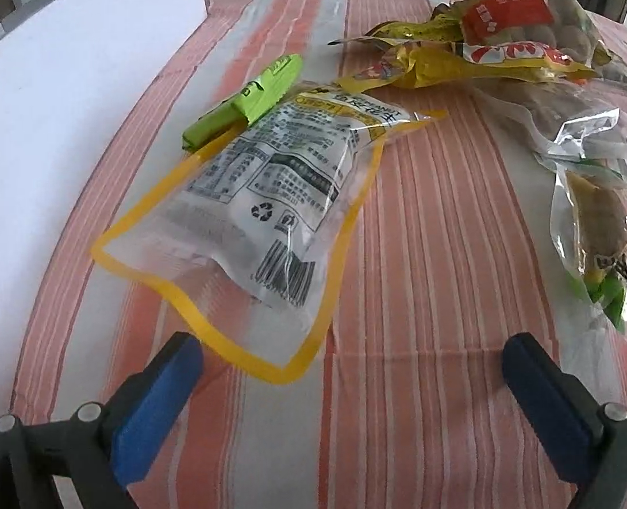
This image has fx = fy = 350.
The camera sees the yellow bag at 461,66 at a depth of 15.7 cm.
The scene depth at the peanut bag at 254,196 is 12.3 cm.
The distance between the camera and the green pack at 248,98 comes out to 14.0 cm.
The red-label bag at 518,18 and the sausage pack at 602,236 differ in depth, and the closer of them is the sausage pack.
The distance between the camera and the spot at 584,46 comes out to 16.4 cm.
The spot at 470,60 appears at a camera distance of 15.4 cm.
